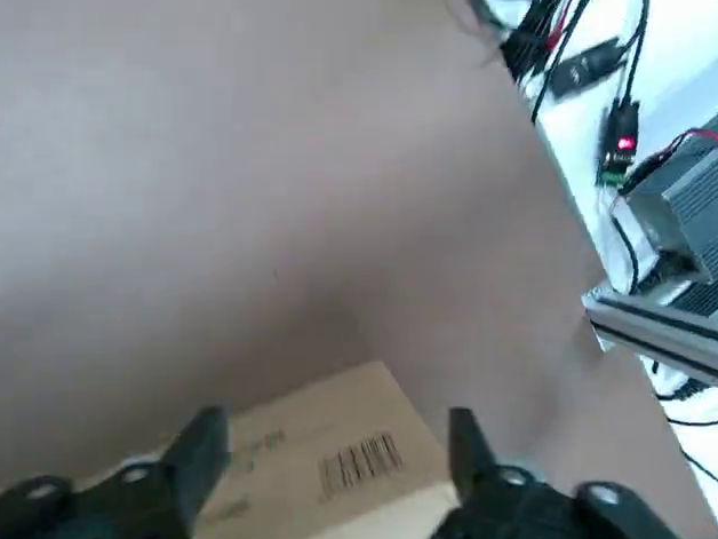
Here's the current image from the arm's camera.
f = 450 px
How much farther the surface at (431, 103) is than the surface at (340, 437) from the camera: 3.6 inches.
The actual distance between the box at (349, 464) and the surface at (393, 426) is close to 1.7 inches.
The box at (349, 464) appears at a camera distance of 11.8 inches.
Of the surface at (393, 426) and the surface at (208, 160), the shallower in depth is the surface at (393, 426).
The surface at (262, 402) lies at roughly 17.1 inches from the camera.
